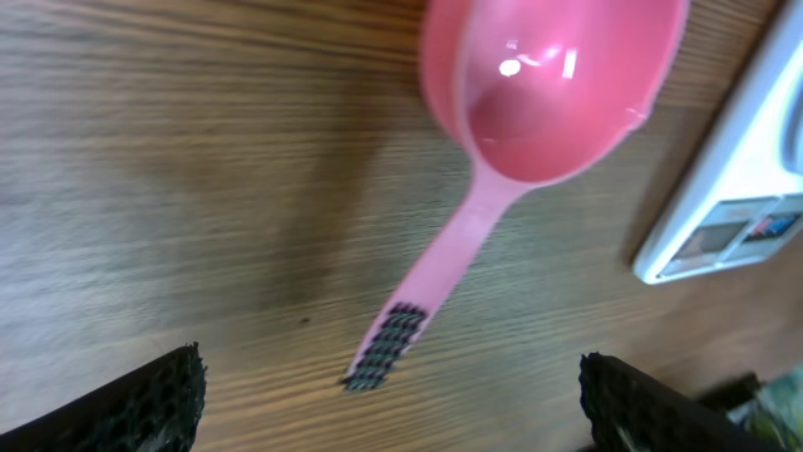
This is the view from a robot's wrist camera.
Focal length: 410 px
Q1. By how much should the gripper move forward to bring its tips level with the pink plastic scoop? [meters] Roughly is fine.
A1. 0.08 m in the pointing direction.

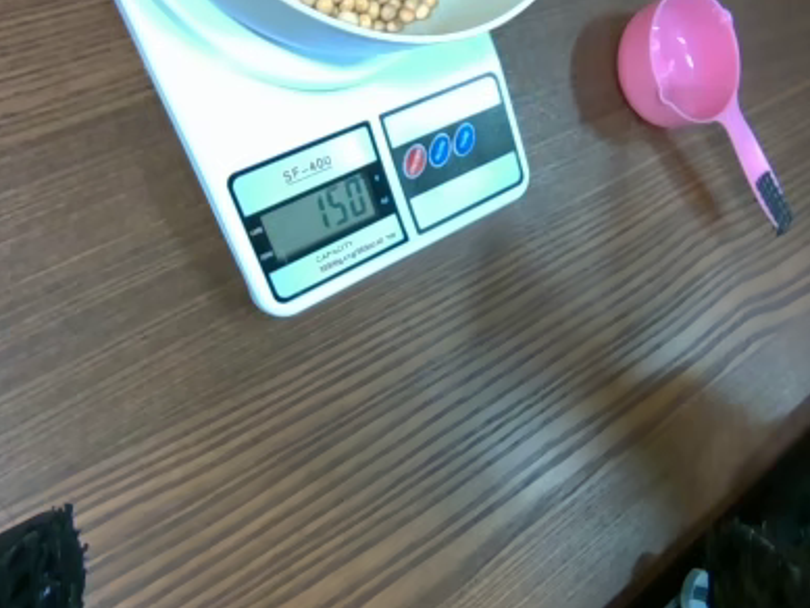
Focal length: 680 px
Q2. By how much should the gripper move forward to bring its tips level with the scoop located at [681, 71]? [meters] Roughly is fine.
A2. 0.34 m in the pointing direction.

